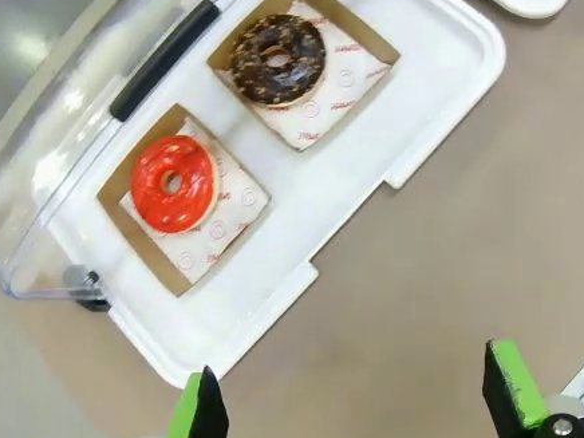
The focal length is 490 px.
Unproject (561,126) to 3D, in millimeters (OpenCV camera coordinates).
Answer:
(255, -88, 405)

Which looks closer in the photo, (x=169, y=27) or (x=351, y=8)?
(x=169, y=27)

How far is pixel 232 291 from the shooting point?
0.454 metres

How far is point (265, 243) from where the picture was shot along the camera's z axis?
0.451 metres

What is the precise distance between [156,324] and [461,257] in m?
0.301

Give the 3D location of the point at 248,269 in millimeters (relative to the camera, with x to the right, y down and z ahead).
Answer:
(-41, 48, 452)

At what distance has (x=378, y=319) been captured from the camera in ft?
1.406

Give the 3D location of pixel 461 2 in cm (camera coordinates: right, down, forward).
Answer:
(16.0, -20.7, 41.0)

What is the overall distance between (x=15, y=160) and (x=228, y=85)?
208 mm

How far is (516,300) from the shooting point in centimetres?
40.3

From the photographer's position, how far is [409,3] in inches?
17.09

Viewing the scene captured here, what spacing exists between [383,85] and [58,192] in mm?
299

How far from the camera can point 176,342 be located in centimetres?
46.0

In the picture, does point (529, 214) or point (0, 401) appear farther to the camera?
point (0, 401)

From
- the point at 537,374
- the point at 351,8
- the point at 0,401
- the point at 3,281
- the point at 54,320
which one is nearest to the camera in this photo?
the point at 3,281

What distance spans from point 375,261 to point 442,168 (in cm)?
10.6

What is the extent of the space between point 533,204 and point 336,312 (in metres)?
0.208

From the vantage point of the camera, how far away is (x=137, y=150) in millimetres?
457

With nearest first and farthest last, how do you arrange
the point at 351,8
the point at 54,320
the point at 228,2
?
the point at 228,2
the point at 351,8
the point at 54,320

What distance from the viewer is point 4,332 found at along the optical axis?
1.539 m

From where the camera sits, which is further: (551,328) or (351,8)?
(351,8)

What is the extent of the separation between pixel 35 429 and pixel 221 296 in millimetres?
1502

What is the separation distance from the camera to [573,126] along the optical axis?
0.402m
